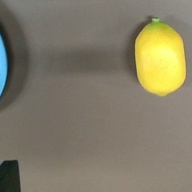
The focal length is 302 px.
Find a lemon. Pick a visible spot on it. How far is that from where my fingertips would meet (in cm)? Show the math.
Where the fingertips would meet: at (109, 163), depth ≈ 16.4 cm
Lemon: at (160, 57), depth ≈ 32.8 cm
Ahead = object depth - fingertip depth = 32.8 - 16.4 = 16.4 cm
Right of the fingertips ≈ 4.5 cm
Down from the fingertips ≈ -5.5 cm
Distance = sqrt(ahead^2 + right^2 + down^2) = sqrt(16.4^2 + 4.5^2 + (-5.5)^2) = 17.9 cm
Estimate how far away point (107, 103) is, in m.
0.408
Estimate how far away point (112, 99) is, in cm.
40.6
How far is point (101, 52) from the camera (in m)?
0.388
